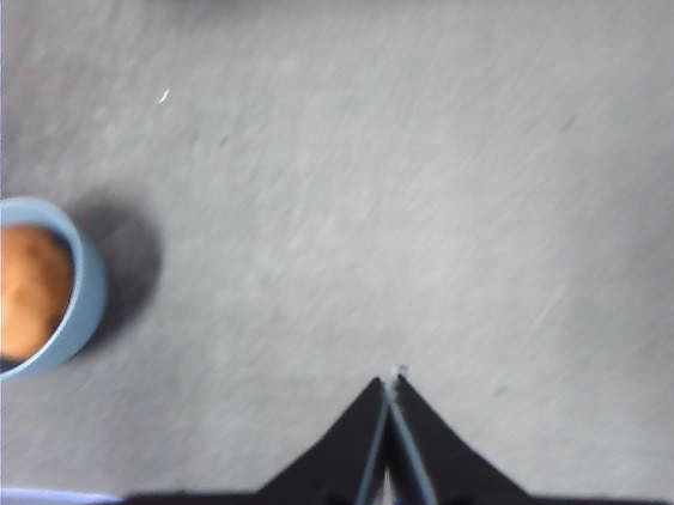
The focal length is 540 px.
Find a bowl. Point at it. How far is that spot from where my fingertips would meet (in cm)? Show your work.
Where the fingertips would meet: pixel (392, 389), depth ≈ 13.4 cm
Bowl: pixel (72, 300), depth ≈ 32.8 cm
Forward = object depth - fingertip depth = 32.8 - 13.4 = 19.4 cm
Right of the fingertips ≈ -19.3 cm
Down from the fingertips ≈ -1.7 cm
Total distance = √(forward² + right² + down²) = √(19.4² + (-19.3)² + (-1.7)²) = 27.4 cm
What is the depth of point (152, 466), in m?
0.339
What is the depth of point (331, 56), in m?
0.404
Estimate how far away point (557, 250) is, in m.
0.339
